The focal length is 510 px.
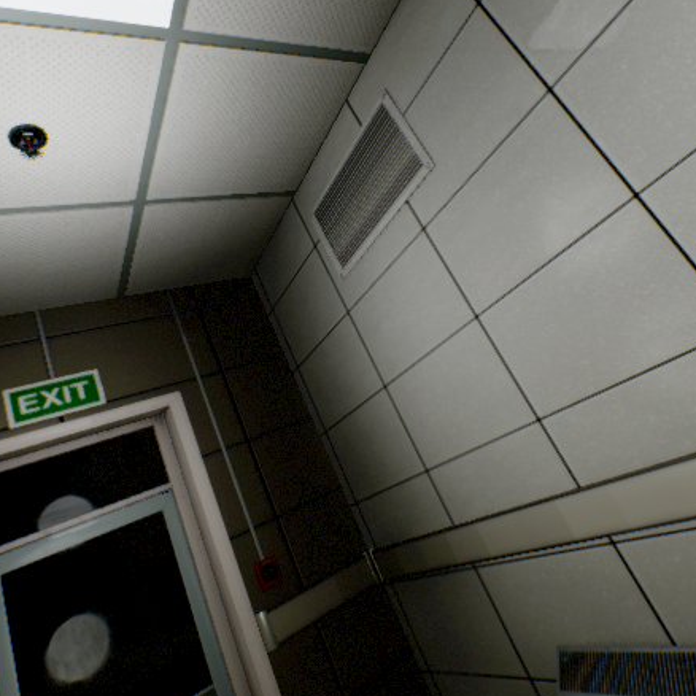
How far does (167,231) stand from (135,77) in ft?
3.67

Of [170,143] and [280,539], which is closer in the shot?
[170,143]

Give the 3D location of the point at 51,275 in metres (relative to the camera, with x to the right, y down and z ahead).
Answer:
(-1.72, -0.43, 2.83)

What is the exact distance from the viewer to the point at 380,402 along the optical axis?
2979 mm

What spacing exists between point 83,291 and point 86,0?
1.92 m

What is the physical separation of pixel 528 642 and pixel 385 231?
2017 mm

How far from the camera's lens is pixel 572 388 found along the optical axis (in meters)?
1.99

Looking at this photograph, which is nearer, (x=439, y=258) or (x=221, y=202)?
(x=439, y=258)

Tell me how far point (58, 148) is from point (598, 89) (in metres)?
2.12

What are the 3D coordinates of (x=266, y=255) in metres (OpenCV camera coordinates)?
(-0.61, -0.70, 3.68)

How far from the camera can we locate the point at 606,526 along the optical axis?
199cm

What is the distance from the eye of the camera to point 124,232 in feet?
9.07

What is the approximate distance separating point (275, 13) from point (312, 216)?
128 cm

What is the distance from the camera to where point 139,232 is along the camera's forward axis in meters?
2.82

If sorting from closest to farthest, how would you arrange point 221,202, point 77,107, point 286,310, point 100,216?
1. point 77,107
2. point 100,216
3. point 221,202
4. point 286,310

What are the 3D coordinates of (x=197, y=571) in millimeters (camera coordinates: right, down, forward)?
(-872, 1255, 3063)

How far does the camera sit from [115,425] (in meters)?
3.10

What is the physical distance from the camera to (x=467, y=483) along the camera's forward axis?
257 centimetres

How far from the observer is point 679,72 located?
4.73 ft

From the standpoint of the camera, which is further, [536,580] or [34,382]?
[34,382]

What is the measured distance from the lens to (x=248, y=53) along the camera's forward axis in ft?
6.66

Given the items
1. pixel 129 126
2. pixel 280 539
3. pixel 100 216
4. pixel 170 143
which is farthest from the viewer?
pixel 280 539

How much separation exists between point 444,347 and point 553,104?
1154mm
